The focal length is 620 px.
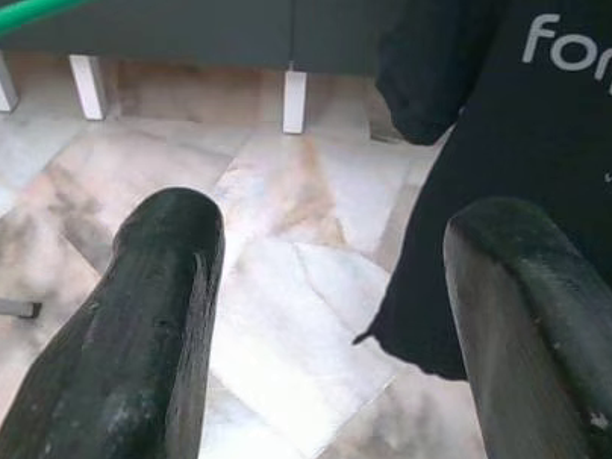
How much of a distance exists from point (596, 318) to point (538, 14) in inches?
15.46

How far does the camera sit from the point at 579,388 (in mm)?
64

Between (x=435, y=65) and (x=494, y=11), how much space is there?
0.06 metres

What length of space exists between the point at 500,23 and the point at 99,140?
956 millimetres

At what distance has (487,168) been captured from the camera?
19.74 inches

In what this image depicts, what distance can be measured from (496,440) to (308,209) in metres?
1.03

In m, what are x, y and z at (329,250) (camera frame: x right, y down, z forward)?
(0.040, 0.034, 1.057)

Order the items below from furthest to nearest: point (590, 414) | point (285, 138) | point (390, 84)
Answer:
point (285, 138), point (390, 84), point (590, 414)

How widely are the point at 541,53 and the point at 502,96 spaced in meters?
0.05

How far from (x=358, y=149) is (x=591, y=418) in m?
1.18

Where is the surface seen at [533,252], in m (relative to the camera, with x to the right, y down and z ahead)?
(0.030, 0.003, 0.083)

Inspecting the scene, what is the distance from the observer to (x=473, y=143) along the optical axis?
1.636ft

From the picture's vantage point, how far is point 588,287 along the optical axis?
0.07m

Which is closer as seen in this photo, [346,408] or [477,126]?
[477,126]

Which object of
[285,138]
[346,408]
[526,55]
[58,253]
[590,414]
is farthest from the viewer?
[285,138]

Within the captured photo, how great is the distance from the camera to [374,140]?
124.2cm

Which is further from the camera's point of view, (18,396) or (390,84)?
(390,84)

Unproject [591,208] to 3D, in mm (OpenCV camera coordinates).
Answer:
(208, -16, 454)

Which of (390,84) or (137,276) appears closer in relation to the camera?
(137,276)

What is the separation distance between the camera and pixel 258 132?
124.8 cm

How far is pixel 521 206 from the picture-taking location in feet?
0.32

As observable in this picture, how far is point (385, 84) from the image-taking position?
1.701ft

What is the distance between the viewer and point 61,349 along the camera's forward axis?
0.214ft
